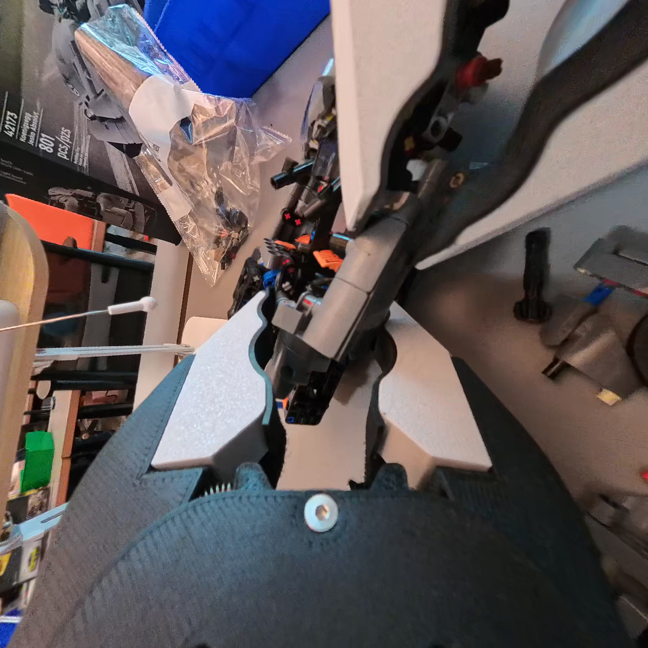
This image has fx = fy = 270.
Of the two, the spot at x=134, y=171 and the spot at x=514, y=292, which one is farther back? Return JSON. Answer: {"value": "spot at x=134, y=171"}
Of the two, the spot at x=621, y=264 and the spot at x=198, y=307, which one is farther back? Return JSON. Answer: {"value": "spot at x=198, y=307"}
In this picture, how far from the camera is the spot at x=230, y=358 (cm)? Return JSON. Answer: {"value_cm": 9.0}
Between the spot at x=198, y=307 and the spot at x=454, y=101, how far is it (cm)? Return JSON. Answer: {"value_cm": 34.8}
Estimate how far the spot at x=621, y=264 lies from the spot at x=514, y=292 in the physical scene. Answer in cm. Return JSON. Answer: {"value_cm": 3.9}
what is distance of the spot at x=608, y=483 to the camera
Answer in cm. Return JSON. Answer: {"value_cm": 10.4}
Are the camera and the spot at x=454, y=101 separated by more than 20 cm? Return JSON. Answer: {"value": false}
